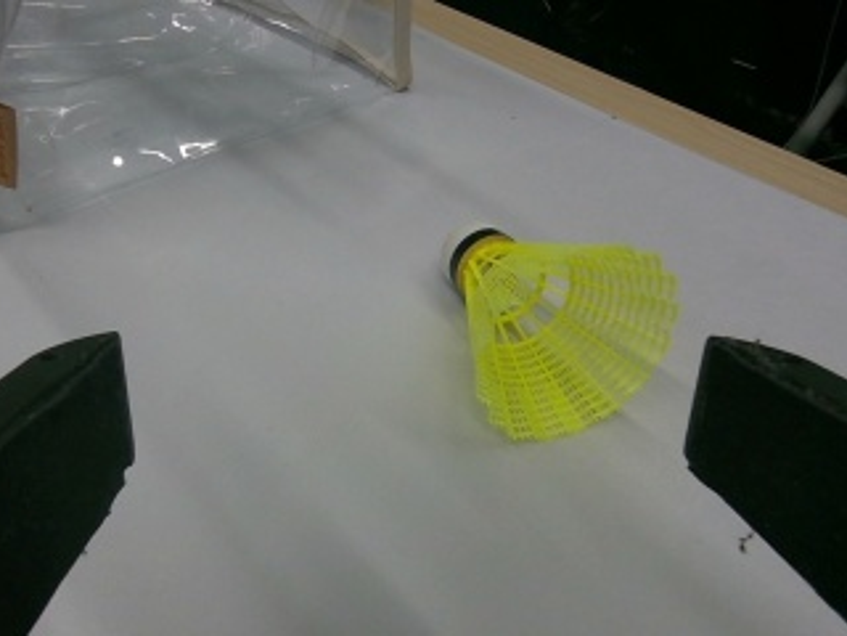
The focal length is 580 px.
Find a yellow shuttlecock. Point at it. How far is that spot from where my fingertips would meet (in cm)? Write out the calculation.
Where the fingertips would meet: pixel (404, 350), depth ≈ 11.2 cm
Yellow shuttlecock: pixel (573, 311), depth ≈ 18.9 cm
Forward = object depth - fingertip depth = 18.9 - 11.2 = 7.7 cm
Right of the fingertips ≈ 6.2 cm
Down from the fingertips ≈ -0.8 cm
Distance = √(forward² + right² + down²) = √(7.7² + 6.2² + (-0.8)²) = 9.9 cm
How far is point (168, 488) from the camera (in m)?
0.161
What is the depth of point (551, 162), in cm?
28.7
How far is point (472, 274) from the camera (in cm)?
19.5
